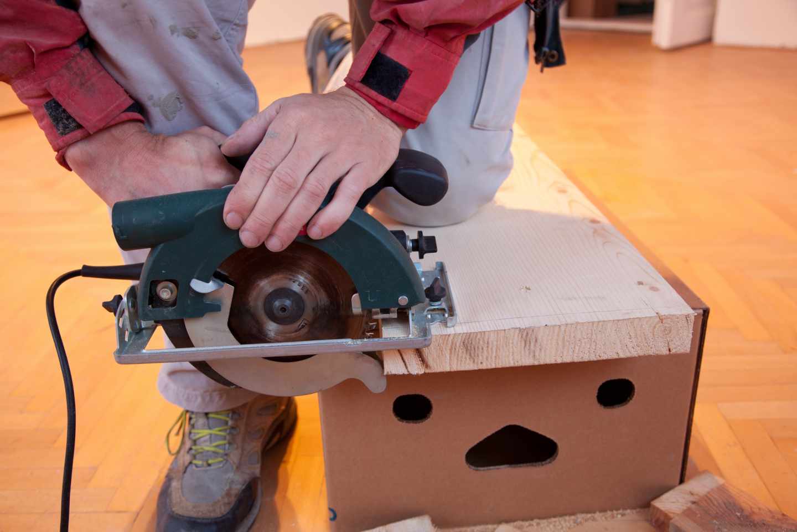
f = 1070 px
1. Set the gripper width for the red cuff at pixel (73, 97): how wide is it? Round it.
11 centimeters.
2. To pick up the circular saw, how wide is it across? Round it.
19 centimeters.
3. Which is the closer of the two, the work boot at pixel (326, 49) or the wooden plank at pixel (545, 282)?
The wooden plank.
